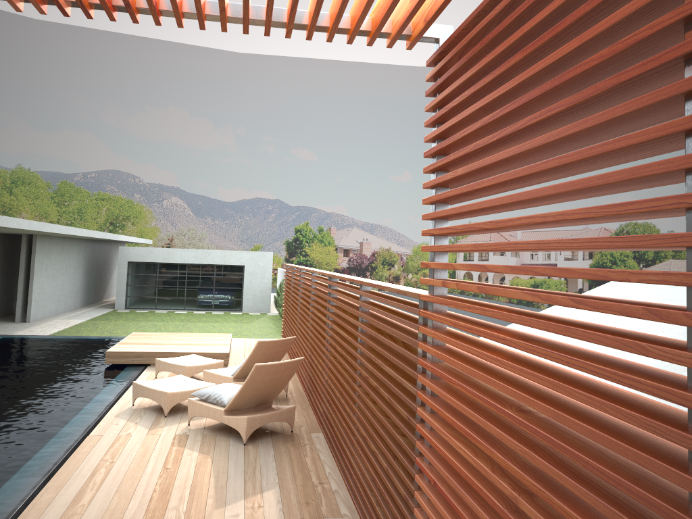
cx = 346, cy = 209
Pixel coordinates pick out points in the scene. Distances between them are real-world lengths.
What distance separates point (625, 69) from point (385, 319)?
3.03 meters

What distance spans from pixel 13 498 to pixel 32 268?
57.9ft

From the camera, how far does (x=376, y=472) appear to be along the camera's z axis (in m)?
4.11

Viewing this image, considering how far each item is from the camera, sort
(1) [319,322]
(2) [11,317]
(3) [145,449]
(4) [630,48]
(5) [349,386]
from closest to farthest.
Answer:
(4) [630,48] → (5) [349,386] → (3) [145,449] → (1) [319,322] → (2) [11,317]

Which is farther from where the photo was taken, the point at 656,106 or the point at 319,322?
the point at 319,322

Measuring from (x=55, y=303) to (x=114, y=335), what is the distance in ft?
21.0

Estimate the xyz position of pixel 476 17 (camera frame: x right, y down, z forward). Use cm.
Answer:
(57, -85, 263)

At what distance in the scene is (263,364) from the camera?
6055 millimetres

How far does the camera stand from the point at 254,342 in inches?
514

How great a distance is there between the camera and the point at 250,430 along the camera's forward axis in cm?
605

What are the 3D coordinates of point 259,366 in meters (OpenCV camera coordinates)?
(-0.88, 1.59, 6.03)

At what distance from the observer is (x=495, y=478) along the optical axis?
2183 millimetres

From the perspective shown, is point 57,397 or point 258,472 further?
point 57,397

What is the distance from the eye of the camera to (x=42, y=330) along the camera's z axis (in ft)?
59.7

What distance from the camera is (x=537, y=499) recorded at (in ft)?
6.51

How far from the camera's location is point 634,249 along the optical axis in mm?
1554

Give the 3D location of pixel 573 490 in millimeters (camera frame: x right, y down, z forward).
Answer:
(639, 791, 1677)

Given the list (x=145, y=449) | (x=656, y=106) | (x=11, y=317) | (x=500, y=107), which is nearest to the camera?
(x=656, y=106)

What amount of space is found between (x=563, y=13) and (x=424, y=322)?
1.84 meters

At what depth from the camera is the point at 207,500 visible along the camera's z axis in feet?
15.2

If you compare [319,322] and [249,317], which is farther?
[249,317]

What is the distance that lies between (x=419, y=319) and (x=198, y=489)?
2.77m

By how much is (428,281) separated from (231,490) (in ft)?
9.64
